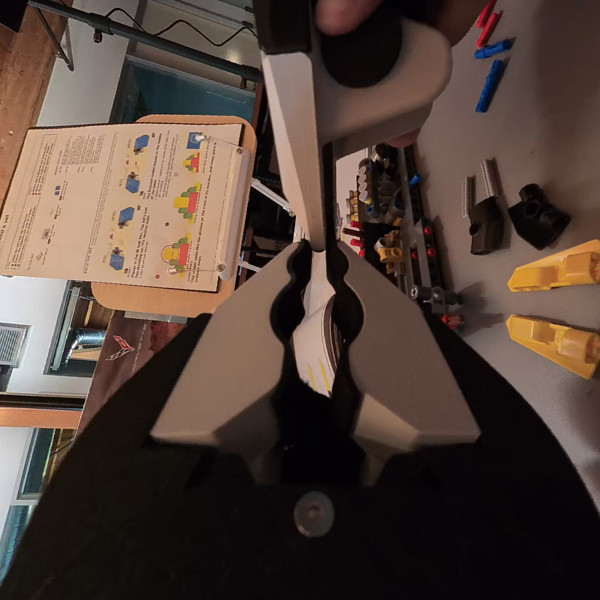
The z-distance from the camera to the spot at (142, 75) is 406 cm.
From the viewpoint of this photo, the spot at (582, 194) is 11 cm away.
Straight-line distance, the spot at (550, 61) to the spot at (582, 194): 7 cm.
The distance from the camera to the spot at (14, 439) is 336 cm.
The spot at (142, 75) and the spot at (14, 439) are 419 cm apart.
The spot at (550, 61) has a depth from the camera of 13 cm.
